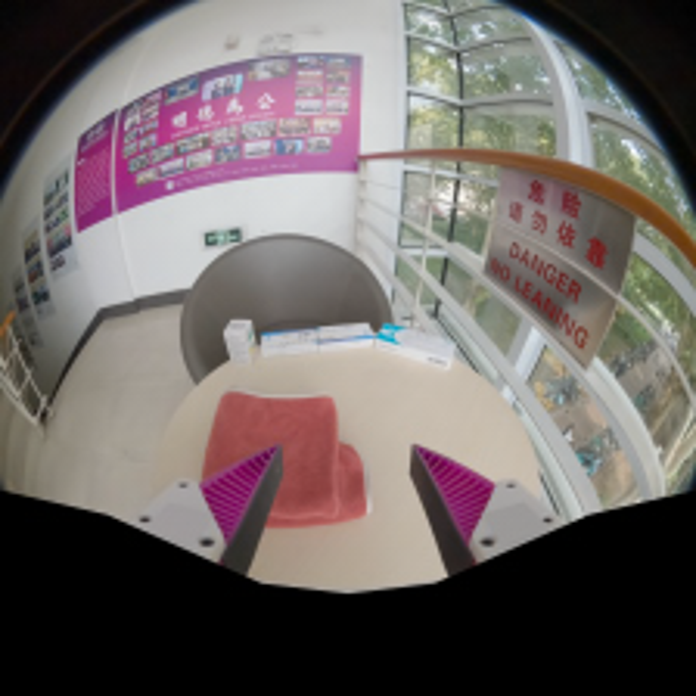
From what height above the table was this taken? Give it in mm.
329 mm.
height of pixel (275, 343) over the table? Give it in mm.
18 mm.
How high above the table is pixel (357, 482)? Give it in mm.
24 mm.
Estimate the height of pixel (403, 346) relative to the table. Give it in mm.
21 mm.
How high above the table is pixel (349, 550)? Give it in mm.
0 mm.
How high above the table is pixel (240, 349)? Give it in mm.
36 mm.
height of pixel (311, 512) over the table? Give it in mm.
43 mm.
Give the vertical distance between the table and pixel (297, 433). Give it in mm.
46 mm.
